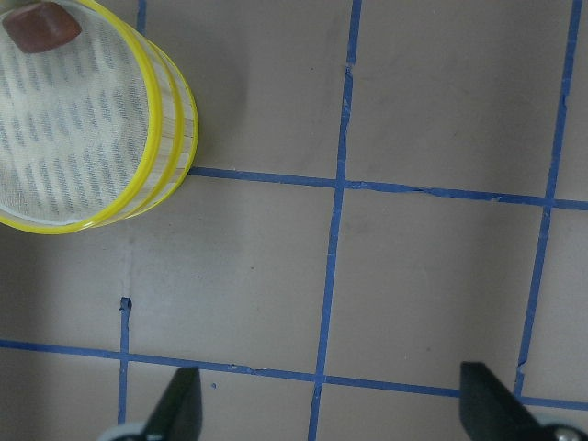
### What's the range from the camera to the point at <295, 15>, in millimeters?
473 mm.

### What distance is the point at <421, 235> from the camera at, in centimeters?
48.8 cm.

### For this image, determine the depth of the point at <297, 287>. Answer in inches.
20.0 in.

